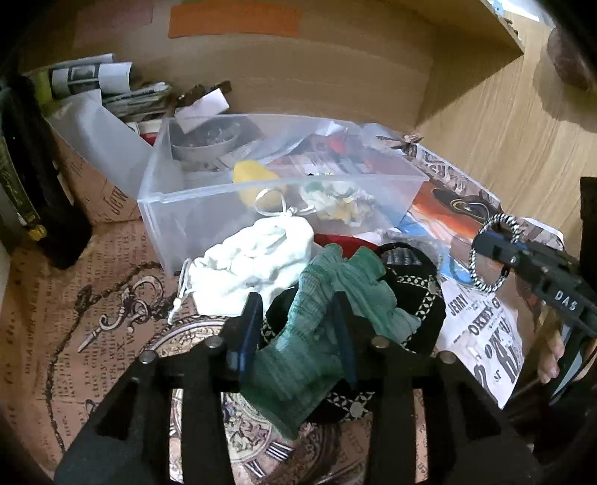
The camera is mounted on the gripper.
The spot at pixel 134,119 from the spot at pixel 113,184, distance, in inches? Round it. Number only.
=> 4
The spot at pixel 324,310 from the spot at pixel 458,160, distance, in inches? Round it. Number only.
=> 18
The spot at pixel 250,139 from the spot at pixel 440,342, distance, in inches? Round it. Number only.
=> 13
